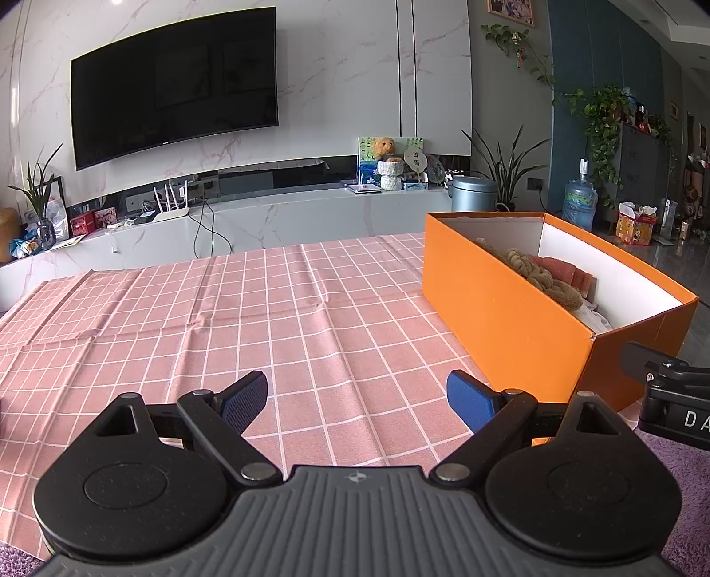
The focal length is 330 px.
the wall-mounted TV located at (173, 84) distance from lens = 48.2 inches
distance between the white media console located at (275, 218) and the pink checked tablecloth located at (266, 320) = 48.7 inches
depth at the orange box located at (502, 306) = 10.5 inches
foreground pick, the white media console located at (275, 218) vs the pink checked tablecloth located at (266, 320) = the pink checked tablecloth
